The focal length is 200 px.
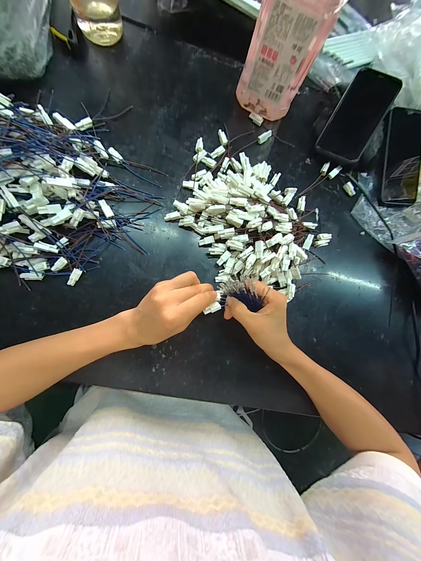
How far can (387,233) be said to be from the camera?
366 millimetres

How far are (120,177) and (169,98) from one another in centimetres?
16.6

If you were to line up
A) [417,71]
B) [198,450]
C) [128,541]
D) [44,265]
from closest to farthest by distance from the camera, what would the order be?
1. [128,541]
2. [198,450]
3. [44,265]
4. [417,71]

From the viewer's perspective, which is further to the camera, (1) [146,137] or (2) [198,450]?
(1) [146,137]

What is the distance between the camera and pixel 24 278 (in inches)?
10.50

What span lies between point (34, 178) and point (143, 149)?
0.523 feet

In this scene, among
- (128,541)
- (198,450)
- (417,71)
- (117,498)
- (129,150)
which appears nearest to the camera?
(128,541)

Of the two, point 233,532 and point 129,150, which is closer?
point 233,532

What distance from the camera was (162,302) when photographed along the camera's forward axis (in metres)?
0.217

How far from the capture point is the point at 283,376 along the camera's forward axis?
312 mm

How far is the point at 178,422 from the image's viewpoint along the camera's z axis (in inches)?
10.75

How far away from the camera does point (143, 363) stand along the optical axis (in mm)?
289

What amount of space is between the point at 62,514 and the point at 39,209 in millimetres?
300

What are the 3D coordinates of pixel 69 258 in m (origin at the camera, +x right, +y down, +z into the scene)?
(-0.199, -0.031, 0.278)

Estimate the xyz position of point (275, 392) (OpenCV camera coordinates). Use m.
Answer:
(0.103, 0.178, 0.312)

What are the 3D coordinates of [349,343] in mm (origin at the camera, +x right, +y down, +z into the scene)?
(244, 110, 345)

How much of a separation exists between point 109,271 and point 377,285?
1.504ft

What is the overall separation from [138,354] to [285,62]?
45.8cm

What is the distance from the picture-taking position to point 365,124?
1.093 feet

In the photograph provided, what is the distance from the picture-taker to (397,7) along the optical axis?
0.390 metres

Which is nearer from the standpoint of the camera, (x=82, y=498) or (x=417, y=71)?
(x=82, y=498)

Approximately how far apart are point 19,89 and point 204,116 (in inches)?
11.16

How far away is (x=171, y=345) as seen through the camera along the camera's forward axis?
0.972 feet
